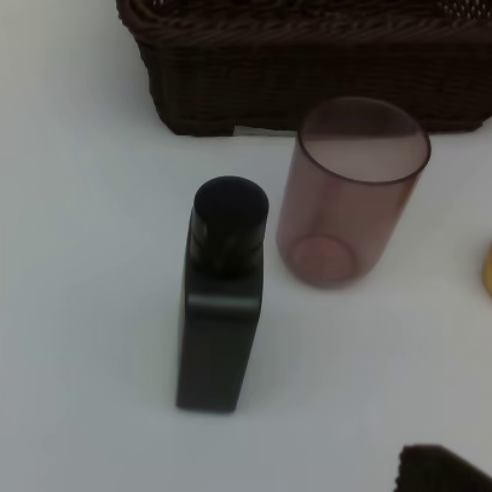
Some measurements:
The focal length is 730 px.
Sweeping your eyes across this photo in one direction, from which side, right or left, should you start so that the dark pump bottle at (223, 260) is seen before the mauve cup?
Answer:
left
If the mauve cup and the dark pump bottle at (223, 260) exchange spots in this image, where does the mauve cup sit relative to the dark pump bottle at (223, 260), left or right?
Answer:
left
